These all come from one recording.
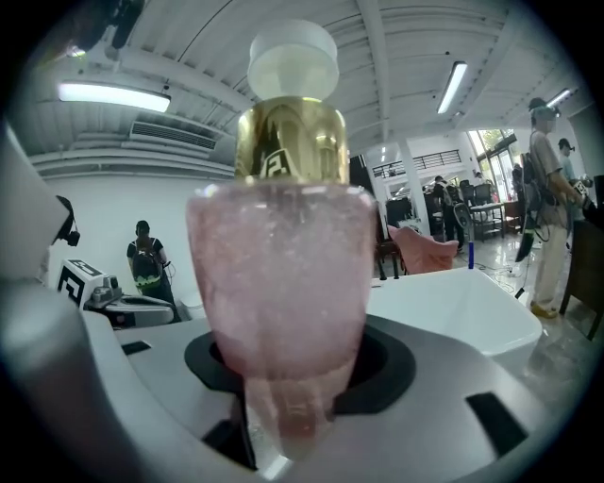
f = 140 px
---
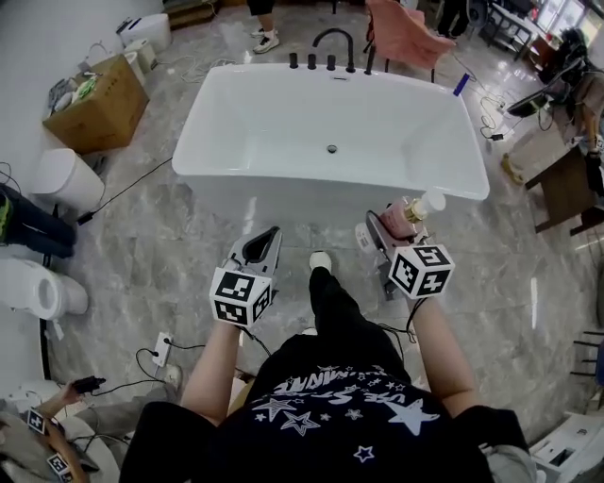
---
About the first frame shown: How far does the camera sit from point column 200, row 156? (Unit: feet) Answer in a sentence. From where the picture was taken, point column 200, row 156 is about 6.1 feet away.
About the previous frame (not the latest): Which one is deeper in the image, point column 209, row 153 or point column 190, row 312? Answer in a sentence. Between point column 190, row 312 and point column 209, row 153, the more distant from the lens is point column 209, row 153.
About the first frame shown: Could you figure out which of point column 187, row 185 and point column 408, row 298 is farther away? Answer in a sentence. Of the pair point column 187, row 185 and point column 408, row 298, the one farther out is point column 187, row 185.
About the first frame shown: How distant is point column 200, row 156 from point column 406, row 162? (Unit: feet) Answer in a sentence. The direct distance between point column 406, row 162 and point column 200, row 156 works out to 13.6 feet.
